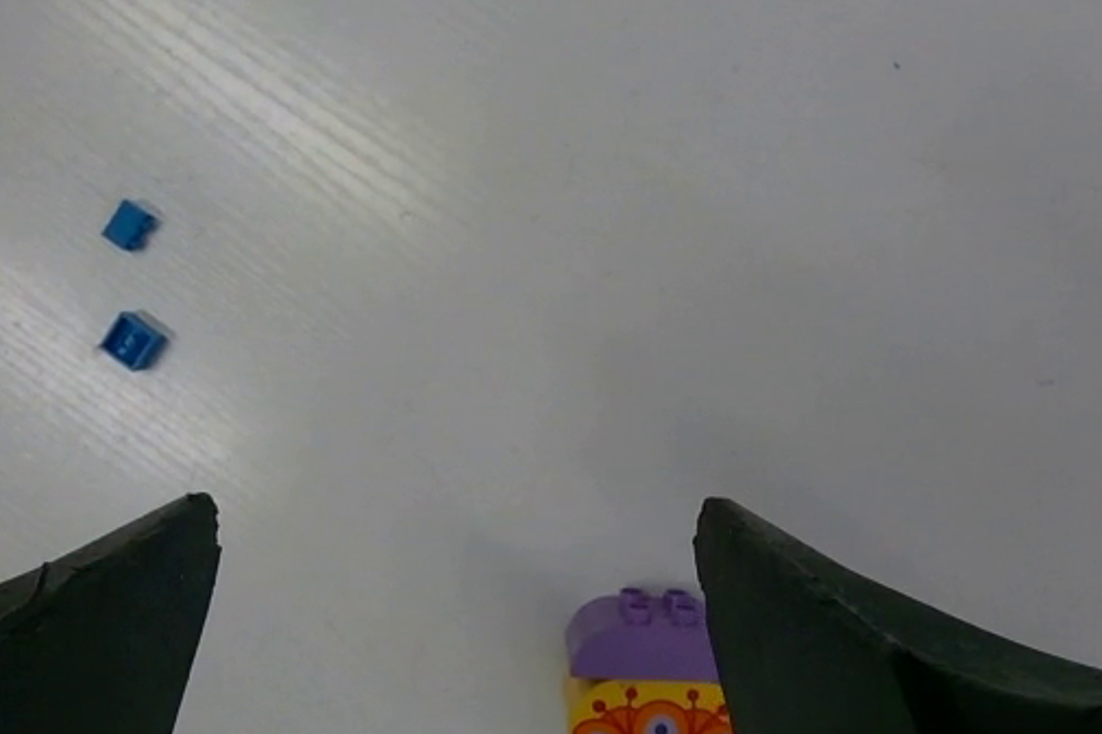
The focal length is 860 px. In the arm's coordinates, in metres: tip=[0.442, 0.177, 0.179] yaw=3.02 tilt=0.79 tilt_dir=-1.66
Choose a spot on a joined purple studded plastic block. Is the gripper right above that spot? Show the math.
Joined purple studded plastic block: pixel (632, 632)
Where the gripper would land: (486, 422)
Error right in the image ≈ 0.051 m
Error up in the image ≈ -0.068 m
Image right, in the arm's axes = (cos(yaw), sin(yaw)) = (cos(3.02), sin(3.02)) = (-0.993, 0.121)
Image up, in the arm's axes = (-sin(yaw), cos(yaw)) = (-0.121, -0.993)
Move = error right × image right + error up × image up = 0.051 × (-0.993, 0.121) + (-0.068) × (-0.121, -0.993) = (-0.042, 0.074) m
New position = tip + move = (0.442, 0.177) + (-0.042, 0.074) = (0.400, 0.251) m
Distance to move = √((-0.042)² + 0.074²) = 0.085 m
Lined up (within 0.02 m)? 0.085 ≥ 0.02, so no
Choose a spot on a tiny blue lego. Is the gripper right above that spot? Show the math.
Tiny blue lego: pixel (133, 338)
Where the gripper would land: (486, 422)
Error right in the image ≈ -0.128 m
Error up in the image ≈ 0.031 m
Image right, in the arm's axes = (cos(yaw), sin(yaw)) = (cos(3.02), sin(3.02)) = (-0.993, 0.121)
Image up, in the arm's axes = (-sin(yaw), cos(yaw)) = (-0.121, -0.993)
Move = error right × image right + error up × image up = -0.128 × (-0.993, 0.121) + 0.031 × (-0.121, -0.993) = (0.123, -0.046) m
New position = tip + move = (0.442, 0.177) + (0.123, -0.046) = (0.565, 0.131) m
Distance to move = √(0.123² + (-0.046)²) = 0.131 m
Lined up (within 0.02 m)? 0.131 ≥ 0.02, so no
